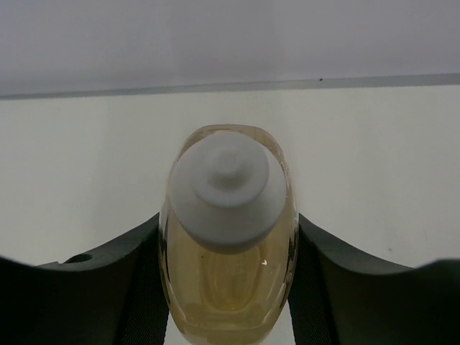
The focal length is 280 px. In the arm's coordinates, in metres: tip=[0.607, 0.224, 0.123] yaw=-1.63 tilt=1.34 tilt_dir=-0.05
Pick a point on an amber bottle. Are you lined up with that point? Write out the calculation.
Amber bottle: at (228, 281)
Going straight down, the gripper lands at: (231, 206)
Error right in the image ≈ 0.000 m
Error up in the image ≈ -0.040 m
Image right, in the arm's axes = (cos(yaw), sin(yaw)) = (cos(-1.63), sin(-1.63)) = (-0.059, -0.998)
Image up, in the arm's axes = (-sin(yaw), cos(yaw)) = (0.998, -0.059)
Move = error right · image right + error up · image up = 0.000 · (-0.059, -0.998) + (-0.040) · (0.998, -0.059) = (-0.040, 0.002) m
Goal = tip + move = (0.607, 0.224) + (-0.040, 0.002) = (0.567, 0.226) m
Distance to move = √((-0.040)² + 0.002²) = 0.040 m
Lined up (within 0.02 m)? 0.040 ≥ 0.02, so no
